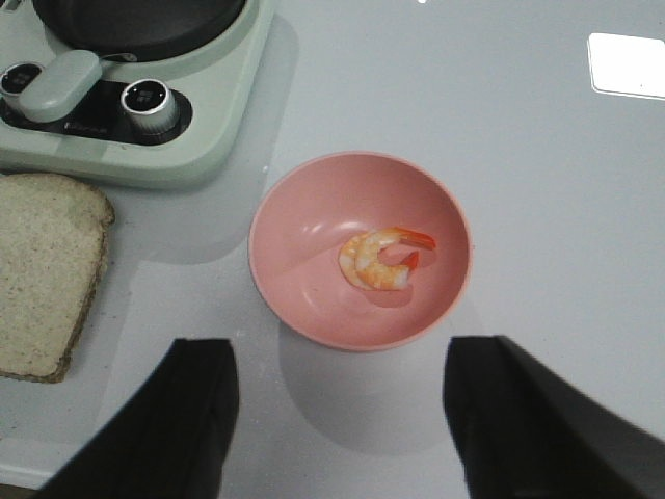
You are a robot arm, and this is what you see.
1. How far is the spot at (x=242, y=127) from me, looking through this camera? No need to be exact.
17 inches
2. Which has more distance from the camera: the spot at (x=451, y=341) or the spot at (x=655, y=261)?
the spot at (x=655, y=261)
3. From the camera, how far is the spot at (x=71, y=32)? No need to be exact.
15 inches
